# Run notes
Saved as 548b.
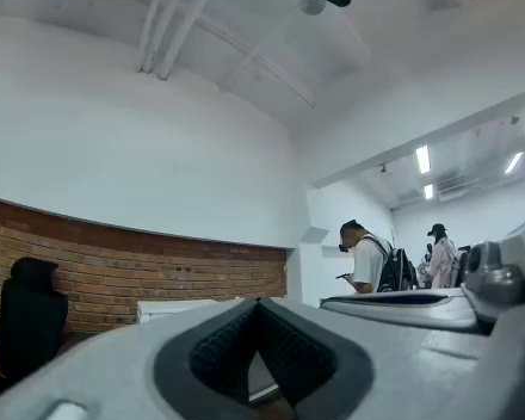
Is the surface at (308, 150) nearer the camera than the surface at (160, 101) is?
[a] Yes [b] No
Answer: b
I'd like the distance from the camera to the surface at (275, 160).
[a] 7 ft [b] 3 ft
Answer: a
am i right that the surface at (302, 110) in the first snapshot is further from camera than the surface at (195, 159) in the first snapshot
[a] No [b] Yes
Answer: b
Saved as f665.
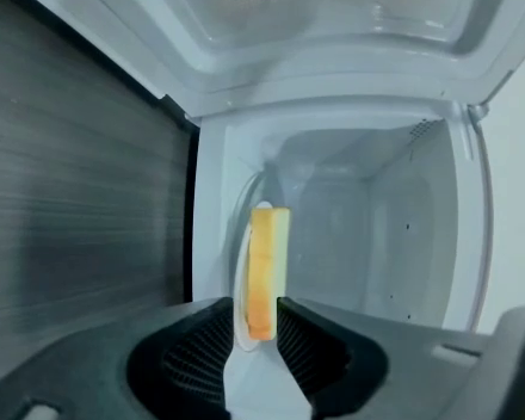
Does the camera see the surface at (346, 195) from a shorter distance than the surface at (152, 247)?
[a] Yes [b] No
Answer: b
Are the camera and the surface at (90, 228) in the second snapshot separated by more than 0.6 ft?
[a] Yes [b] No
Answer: b
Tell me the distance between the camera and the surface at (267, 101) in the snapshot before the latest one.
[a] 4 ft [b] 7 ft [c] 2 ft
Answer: b
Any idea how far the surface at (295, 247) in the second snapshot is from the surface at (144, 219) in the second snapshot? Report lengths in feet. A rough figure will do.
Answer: 1 ft
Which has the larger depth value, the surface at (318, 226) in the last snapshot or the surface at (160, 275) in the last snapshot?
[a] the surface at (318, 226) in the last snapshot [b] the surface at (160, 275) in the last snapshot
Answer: a
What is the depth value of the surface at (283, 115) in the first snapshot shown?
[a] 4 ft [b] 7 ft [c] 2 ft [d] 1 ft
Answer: b
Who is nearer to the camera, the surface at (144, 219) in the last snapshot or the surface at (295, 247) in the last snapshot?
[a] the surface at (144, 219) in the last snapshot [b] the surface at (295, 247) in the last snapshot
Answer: a
